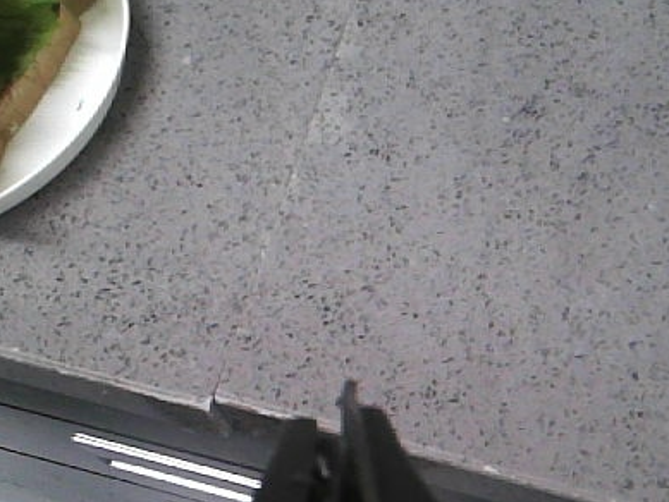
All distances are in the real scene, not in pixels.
Input: Estimate the distance that separates the spot at column 69, row 150 and the spot at column 666, row 296.
Output: approx. 22.6 centimeters
Input: Which is nearer to the camera, would you say: the spot at column 241, row 50 or the spot at column 666, row 296?
Output: the spot at column 666, row 296
Input: Need depth of the spot at column 69, row 150 from the camera.
Output: approx. 32.5 centimeters
Input: At what distance from the camera does the spot at column 496, row 150 appear?
Output: approx. 33.2 centimeters
Input: Find the depth of the spot at column 396, row 329.
Output: approx. 30.1 centimeters
